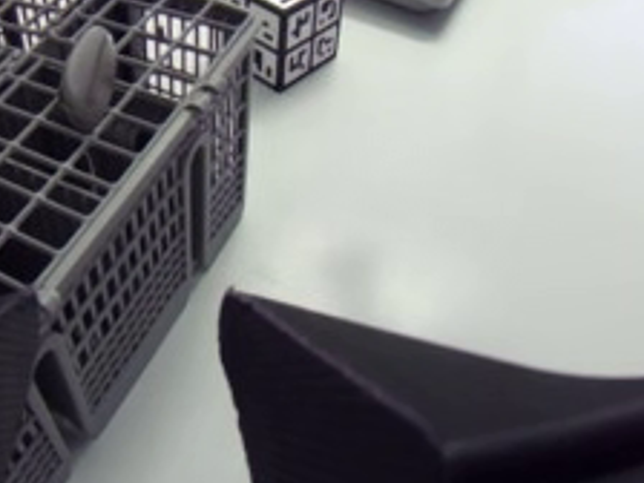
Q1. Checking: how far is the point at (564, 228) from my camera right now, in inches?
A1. around 14.3 in

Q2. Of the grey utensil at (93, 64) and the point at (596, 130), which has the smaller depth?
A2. the grey utensil at (93, 64)

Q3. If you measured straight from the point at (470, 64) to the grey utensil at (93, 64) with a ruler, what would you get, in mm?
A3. around 322 mm

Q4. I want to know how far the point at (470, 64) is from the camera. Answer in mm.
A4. around 449 mm

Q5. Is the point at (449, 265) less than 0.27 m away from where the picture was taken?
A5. no

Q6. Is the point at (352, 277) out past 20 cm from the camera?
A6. yes

